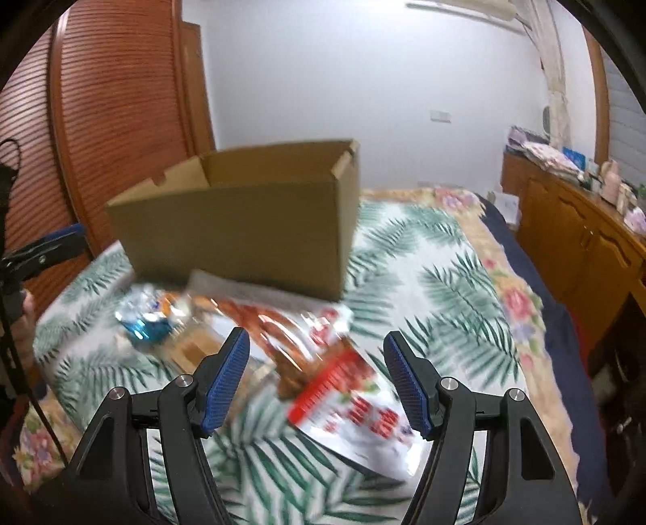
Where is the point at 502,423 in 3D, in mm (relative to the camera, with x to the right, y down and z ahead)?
(57, 48, 49)

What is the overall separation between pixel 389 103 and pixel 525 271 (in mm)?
1571

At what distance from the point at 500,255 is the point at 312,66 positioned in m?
1.830

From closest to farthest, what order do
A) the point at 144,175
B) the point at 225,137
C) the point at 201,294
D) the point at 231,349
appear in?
1. the point at 231,349
2. the point at 201,294
3. the point at 144,175
4. the point at 225,137

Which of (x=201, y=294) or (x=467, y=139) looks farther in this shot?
(x=467, y=139)

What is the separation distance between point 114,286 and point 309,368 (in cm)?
33.5

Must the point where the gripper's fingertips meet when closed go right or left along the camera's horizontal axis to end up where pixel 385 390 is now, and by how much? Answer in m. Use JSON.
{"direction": "right", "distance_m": 0.048}

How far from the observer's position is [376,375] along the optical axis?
0.167 m

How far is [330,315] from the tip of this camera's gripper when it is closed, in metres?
0.085

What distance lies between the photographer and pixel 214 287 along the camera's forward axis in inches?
9.67

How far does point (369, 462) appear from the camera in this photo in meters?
0.118

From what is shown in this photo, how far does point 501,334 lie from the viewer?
179mm

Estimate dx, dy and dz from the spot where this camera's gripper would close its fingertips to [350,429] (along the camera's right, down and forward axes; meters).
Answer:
(0.021, 0.067, 0.005)

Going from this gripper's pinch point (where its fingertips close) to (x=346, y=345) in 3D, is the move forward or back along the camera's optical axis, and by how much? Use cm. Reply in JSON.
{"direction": "forward", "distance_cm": 4.8}

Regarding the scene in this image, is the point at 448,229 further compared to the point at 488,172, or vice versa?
the point at 488,172

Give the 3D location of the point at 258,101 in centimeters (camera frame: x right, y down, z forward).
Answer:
(-48.9, -140.4, 171.3)

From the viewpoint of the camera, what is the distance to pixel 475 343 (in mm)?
179

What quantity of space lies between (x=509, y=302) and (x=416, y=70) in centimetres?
177.2

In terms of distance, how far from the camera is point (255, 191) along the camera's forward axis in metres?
0.182

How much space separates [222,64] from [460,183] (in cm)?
232.6

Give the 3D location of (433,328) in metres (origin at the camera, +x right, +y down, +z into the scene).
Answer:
(0.105, 0.054, 0.201)

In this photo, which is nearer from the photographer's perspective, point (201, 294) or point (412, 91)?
point (201, 294)

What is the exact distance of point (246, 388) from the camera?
17.0 cm

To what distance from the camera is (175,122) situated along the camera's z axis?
3.025 ft

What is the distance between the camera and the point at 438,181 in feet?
5.943

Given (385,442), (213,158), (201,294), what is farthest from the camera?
(213,158)

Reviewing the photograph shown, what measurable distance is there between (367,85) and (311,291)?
6.297 feet
